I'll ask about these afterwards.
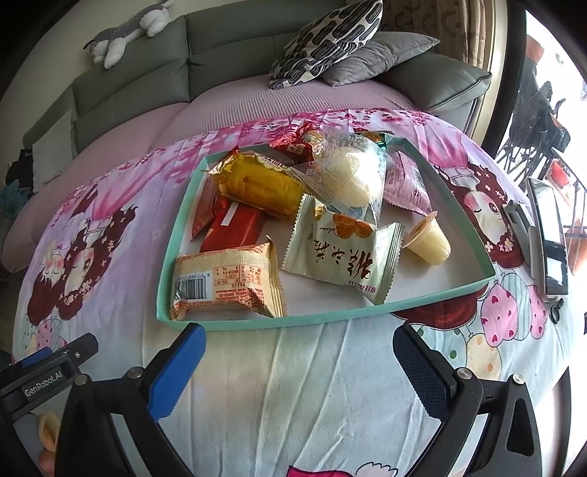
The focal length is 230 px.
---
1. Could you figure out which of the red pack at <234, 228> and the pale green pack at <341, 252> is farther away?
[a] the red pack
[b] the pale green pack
a
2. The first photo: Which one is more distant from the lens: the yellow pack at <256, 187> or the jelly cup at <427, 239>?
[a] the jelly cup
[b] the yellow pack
b
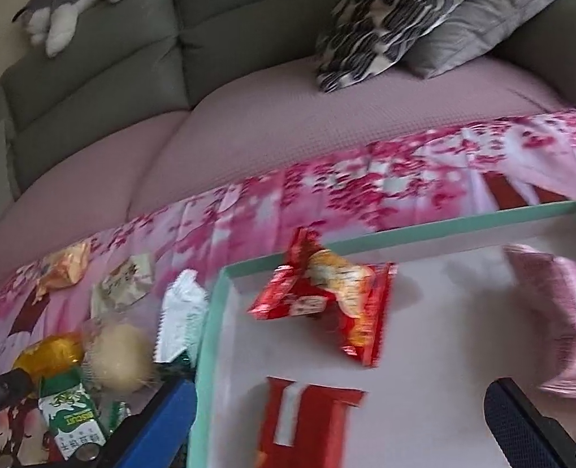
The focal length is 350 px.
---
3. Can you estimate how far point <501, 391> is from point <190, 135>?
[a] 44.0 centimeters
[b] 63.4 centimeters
b
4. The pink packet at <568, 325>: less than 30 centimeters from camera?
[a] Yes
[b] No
a
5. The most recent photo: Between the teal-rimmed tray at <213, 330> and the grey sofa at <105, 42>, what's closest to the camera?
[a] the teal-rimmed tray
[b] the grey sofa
a
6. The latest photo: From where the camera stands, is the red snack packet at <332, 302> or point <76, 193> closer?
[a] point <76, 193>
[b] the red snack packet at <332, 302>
b
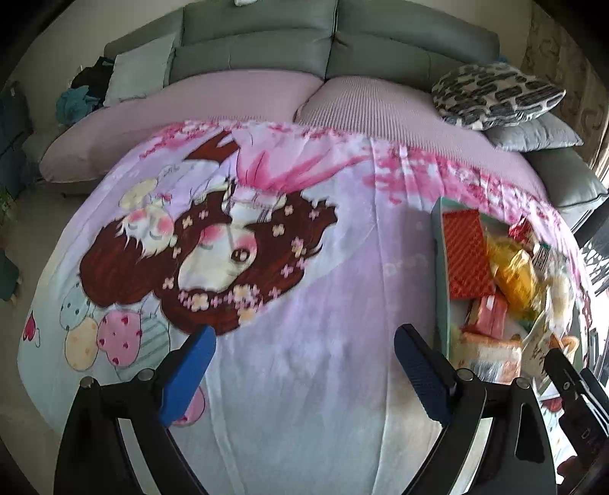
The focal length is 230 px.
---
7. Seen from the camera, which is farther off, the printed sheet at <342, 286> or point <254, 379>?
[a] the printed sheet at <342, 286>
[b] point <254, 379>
a
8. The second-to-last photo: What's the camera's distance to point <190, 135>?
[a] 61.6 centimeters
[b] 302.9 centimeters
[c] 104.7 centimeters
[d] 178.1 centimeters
a
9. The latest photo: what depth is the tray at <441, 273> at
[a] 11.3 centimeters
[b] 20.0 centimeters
b
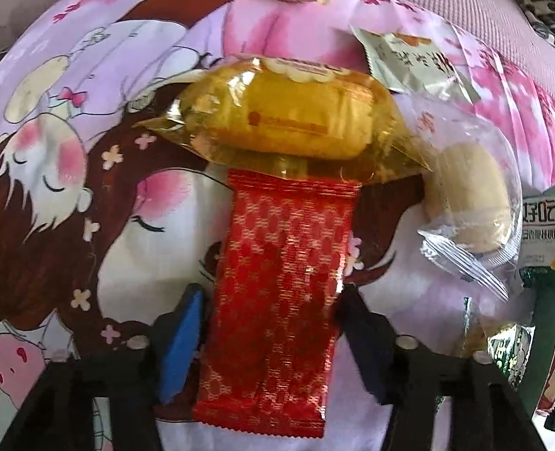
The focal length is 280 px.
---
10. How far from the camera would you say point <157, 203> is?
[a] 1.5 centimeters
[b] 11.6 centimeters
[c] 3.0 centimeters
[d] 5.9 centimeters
b
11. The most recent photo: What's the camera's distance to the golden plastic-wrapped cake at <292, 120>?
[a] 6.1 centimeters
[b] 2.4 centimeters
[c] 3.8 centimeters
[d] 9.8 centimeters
d
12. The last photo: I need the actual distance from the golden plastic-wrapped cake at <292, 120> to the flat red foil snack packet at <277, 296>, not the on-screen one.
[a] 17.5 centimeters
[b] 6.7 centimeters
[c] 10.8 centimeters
b
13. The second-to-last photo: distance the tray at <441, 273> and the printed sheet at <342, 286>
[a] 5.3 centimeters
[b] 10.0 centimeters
b
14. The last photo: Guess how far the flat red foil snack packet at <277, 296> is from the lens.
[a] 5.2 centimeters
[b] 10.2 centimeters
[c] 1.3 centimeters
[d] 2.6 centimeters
b
